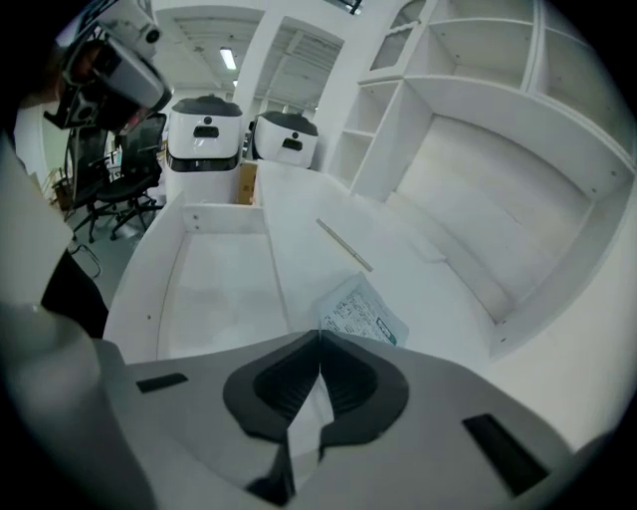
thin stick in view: yes
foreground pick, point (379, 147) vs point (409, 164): point (379, 147)
